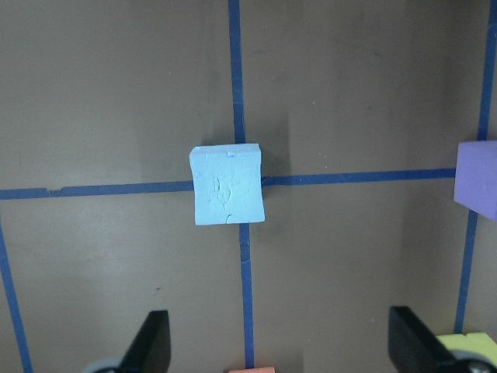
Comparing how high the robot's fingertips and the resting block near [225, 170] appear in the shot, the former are lower.
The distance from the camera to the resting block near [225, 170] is 293 millimetres.
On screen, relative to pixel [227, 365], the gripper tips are higher.
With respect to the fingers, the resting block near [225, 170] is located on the left.
